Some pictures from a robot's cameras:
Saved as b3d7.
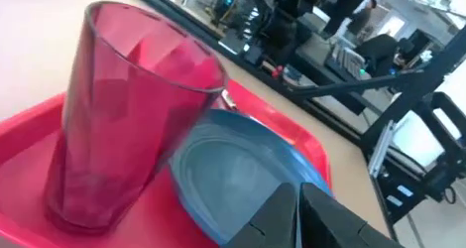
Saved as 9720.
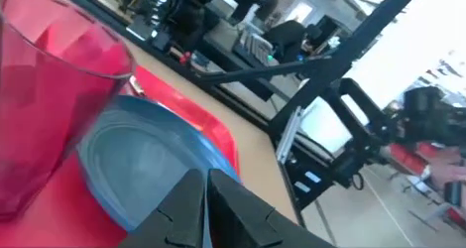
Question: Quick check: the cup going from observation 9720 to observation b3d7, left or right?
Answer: Right

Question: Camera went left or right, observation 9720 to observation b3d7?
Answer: Left

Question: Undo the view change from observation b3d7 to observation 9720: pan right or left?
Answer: Left

